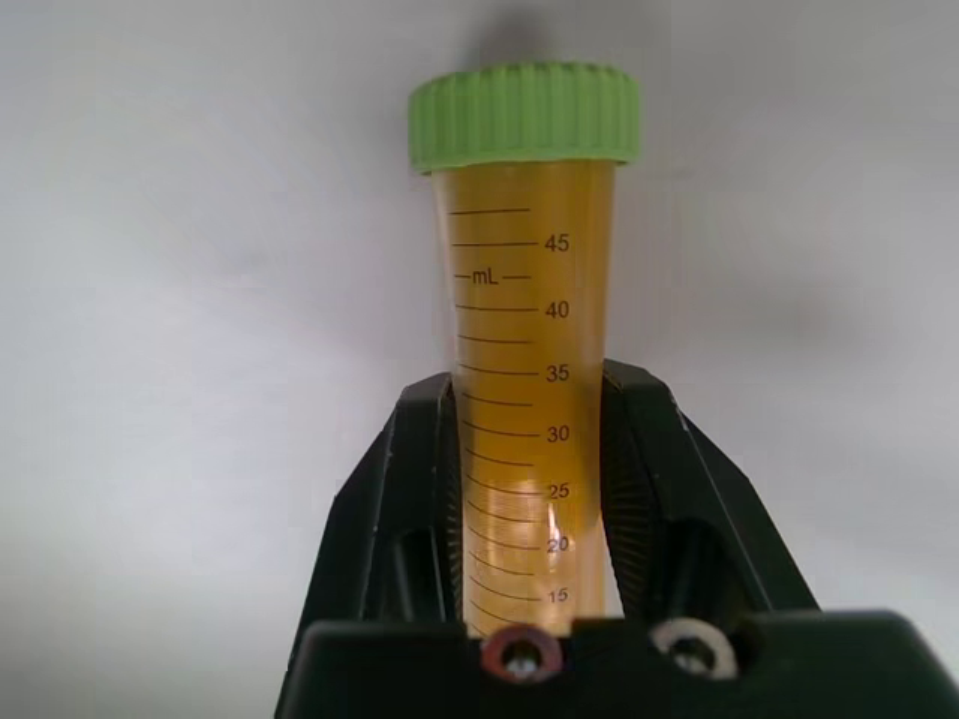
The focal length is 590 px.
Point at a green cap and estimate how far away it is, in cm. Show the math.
Location: (537, 111)
Opposite edges: (409, 121), (638, 109)
Size in the image = √((638 - 409)² + (121 - 109)²) = 229 px
Real size ≈ 3.0 cm
Distance from the camera = focal length · real size / size in the image = 590 · 3.0 / 229 = 7.7 cm
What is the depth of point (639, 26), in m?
0.10
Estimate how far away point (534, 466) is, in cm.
8.7
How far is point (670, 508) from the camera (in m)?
0.07
